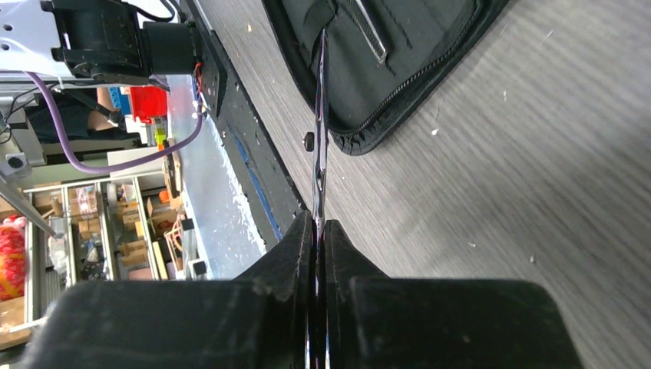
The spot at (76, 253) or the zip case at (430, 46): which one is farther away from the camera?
spot at (76, 253)
